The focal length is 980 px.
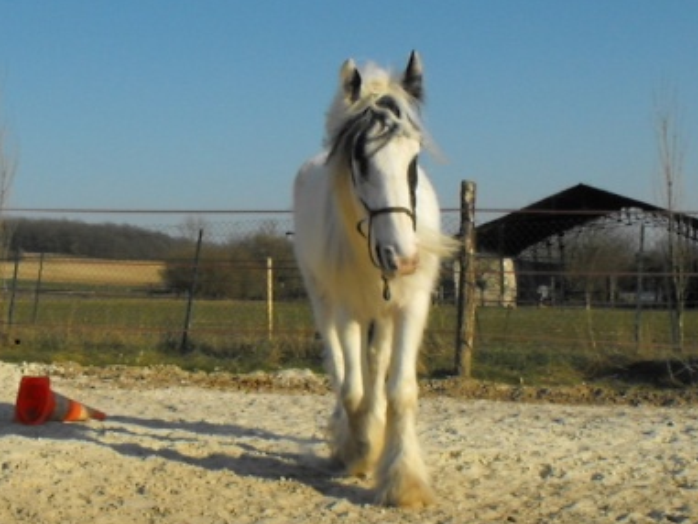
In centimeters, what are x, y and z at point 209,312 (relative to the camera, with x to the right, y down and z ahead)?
(-211, 77, 1505)

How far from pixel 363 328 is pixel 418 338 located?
22.1 inches

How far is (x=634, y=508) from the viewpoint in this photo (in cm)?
508

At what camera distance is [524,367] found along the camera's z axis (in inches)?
442

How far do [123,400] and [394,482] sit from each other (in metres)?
4.84

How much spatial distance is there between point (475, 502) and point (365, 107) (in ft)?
7.27

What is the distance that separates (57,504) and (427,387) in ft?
17.8

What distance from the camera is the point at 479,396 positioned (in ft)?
32.0

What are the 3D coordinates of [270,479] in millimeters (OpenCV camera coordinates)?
(-470, 1302, 5900)

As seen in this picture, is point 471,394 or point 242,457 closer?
point 242,457

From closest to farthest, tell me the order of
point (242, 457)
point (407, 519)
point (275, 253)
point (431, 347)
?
point (407, 519), point (242, 457), point (431, 347), point (275, 253)

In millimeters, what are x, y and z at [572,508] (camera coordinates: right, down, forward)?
(1174, 1295, 5081)

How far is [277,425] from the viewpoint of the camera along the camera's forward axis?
796 cm

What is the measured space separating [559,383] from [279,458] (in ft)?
15.4

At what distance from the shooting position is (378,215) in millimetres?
4911

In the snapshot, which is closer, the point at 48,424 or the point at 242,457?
the point at 242,457

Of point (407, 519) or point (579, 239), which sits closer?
point (407, 519)

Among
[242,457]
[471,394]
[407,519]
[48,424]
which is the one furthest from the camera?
[471,394]

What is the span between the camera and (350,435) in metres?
6.10

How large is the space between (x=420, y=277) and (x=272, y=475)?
1551 mm

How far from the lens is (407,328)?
5.66m

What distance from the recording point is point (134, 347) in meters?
13.6

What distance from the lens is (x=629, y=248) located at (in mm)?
13106
